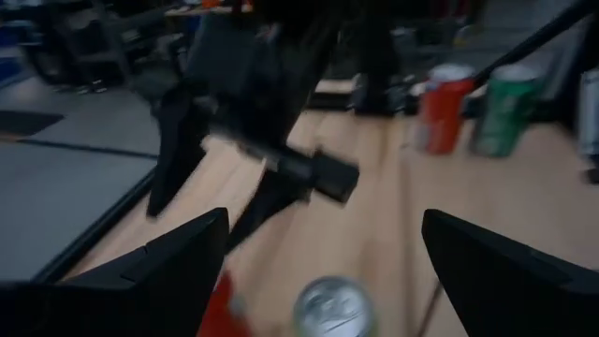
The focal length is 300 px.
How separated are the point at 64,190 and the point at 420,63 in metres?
3.316

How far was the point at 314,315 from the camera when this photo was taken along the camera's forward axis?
0.719 ft

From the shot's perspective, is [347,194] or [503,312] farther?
[347,194]

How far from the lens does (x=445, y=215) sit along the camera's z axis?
97mm

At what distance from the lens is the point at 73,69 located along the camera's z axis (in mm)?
3530

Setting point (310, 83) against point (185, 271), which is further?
point (310, 83)

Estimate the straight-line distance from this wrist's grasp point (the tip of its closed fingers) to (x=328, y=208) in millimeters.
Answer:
372

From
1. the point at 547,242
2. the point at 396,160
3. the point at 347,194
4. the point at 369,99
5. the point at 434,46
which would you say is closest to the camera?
the point at 347,194

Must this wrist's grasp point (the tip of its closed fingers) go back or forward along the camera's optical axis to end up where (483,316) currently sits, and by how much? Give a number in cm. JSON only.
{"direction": "back", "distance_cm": 3.2}

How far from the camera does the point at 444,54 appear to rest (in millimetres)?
3036

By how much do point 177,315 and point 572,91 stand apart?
0.751 meters

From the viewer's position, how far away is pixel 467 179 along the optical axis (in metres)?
0.438

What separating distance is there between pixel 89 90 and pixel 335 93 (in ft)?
13.211

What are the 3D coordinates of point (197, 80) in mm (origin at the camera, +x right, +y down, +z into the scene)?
(-64, -55, 184)

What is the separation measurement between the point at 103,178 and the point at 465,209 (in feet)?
8.003

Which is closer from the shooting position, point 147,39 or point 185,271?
point 185,271

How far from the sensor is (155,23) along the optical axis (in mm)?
3523

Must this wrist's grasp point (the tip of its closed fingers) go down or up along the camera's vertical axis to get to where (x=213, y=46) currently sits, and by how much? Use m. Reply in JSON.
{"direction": "up", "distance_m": 0.092}

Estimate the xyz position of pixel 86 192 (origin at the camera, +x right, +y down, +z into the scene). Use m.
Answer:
(-1.483, 0.145, 2.071)

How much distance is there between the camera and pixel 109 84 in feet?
12.089

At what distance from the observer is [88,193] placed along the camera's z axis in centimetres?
205.9

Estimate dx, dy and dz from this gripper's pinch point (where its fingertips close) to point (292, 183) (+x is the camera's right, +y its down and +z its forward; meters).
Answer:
(-0.016, -0.011, 0.093)

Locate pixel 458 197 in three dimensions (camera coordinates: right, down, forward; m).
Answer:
(0.214, 0.035, 0.412)

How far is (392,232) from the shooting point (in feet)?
1.399

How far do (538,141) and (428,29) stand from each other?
2848mm

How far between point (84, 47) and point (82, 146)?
5.180 ft

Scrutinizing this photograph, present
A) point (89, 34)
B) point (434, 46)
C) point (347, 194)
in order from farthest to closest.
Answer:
1. point (89, 34)
2. point (434, 46)
3. point (347, 194)
